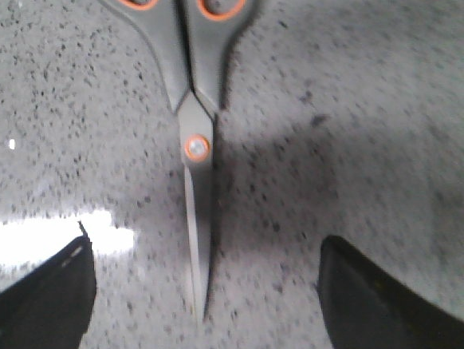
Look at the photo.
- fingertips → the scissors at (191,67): 92 millimetres.
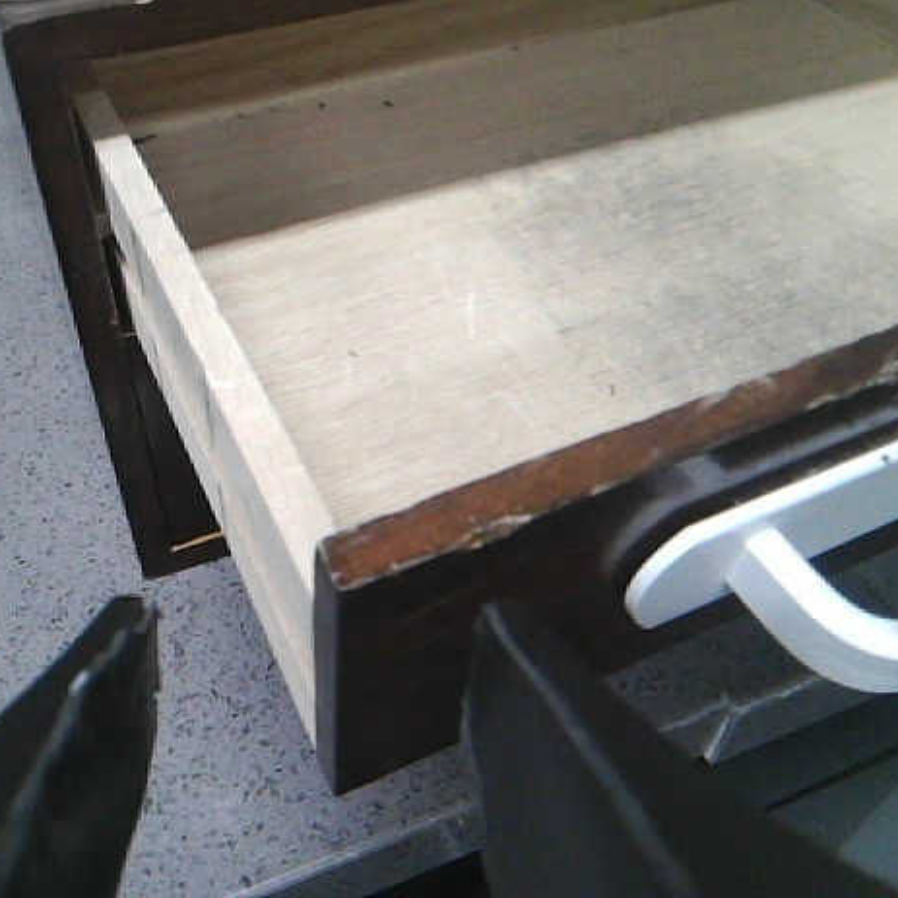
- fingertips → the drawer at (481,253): 201 millimetres.
